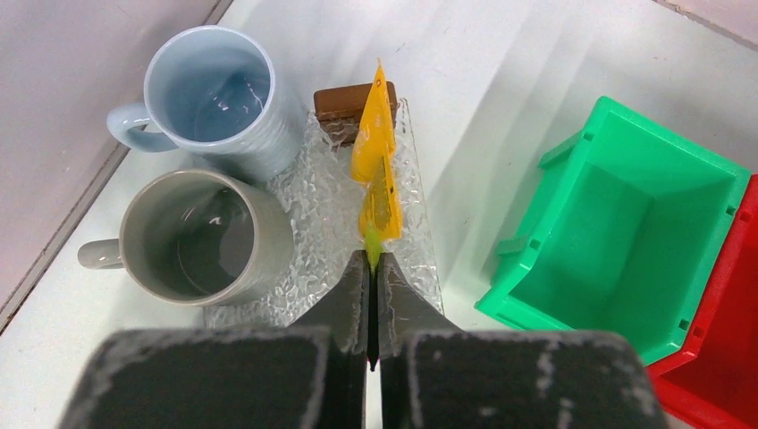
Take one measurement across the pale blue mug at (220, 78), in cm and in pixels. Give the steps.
Physical span ≈ 9.3 cm
Edges: (198, 155), (234, 31)
Span in pixels = √((234 − 198)² + (155 − 31)²) = 129 px
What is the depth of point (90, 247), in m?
0.26
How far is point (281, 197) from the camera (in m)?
0.34
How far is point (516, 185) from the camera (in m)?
0.35
